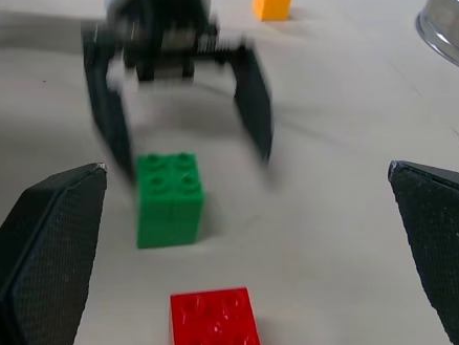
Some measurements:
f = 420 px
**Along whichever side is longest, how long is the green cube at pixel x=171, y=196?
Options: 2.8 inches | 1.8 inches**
1.8 inches

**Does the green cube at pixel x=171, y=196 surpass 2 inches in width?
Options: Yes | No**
No

